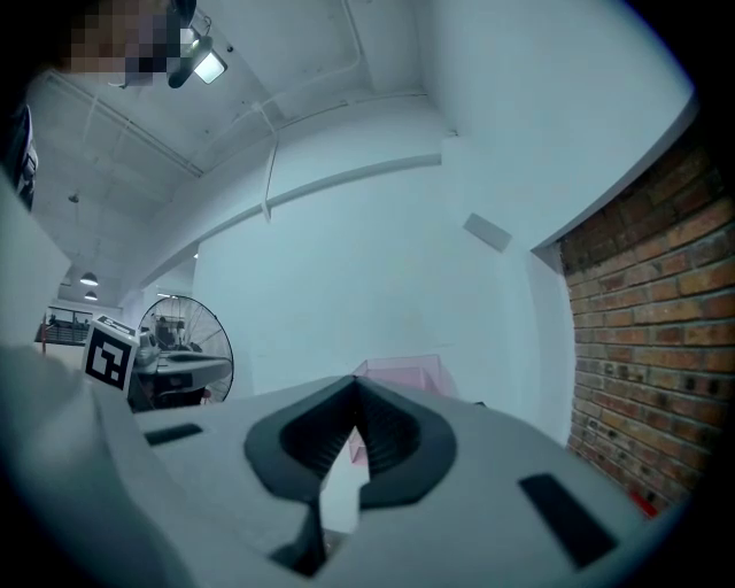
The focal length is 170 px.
Input: Depth reading at pixel (319,269)?
Output: Roughly 915 mm.
Input: Depth reading at pixel (508,233)?
Output: Roughly 584 mm.
Input: Depth reading at pixel (221,280)?
Output: Roughly 1119 mm.
Input: Depth reading at pixel (298,214)?
Output: Roughly 1017 mm.
Input: Depth reading at pixel (457,396)?
Output: Roughly 661 mm.
Input: Depth reading at pixel (426,184)?
Output: Roughly 850 mm.
Input: From where this photo was taken, how far away is pixel (292,356)?
Output: Roughly 880 mm.
